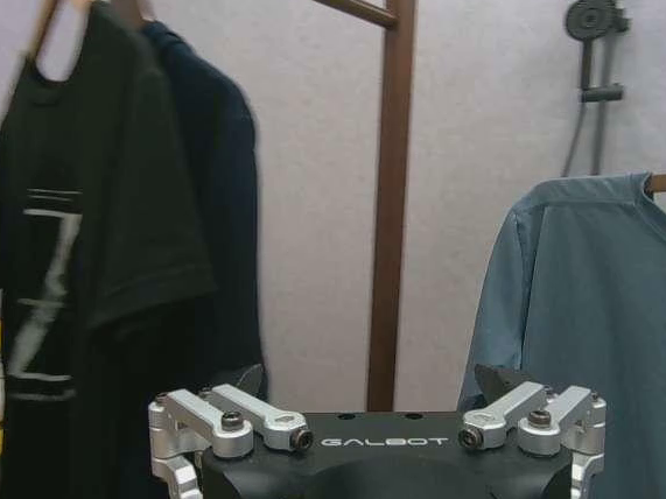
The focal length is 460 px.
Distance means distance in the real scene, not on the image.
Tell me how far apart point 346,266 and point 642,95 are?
2.633ft

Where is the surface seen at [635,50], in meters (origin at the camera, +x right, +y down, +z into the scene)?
(0.594, -0.391, 0.895)

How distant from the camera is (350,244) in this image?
1.310m

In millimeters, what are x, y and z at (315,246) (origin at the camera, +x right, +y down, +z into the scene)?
(-47, -7, 1279)

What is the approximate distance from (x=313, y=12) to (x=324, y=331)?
915 mm

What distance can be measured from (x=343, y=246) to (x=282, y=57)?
543mm

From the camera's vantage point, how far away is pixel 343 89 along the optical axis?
1.284 meters

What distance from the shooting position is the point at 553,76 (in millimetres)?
905

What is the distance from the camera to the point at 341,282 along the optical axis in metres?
1.355

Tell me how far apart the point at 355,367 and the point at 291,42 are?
95.9cm

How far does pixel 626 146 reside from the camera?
849 mm

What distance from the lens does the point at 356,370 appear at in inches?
55.48

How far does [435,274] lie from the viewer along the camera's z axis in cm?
112.8

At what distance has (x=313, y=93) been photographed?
1.254m
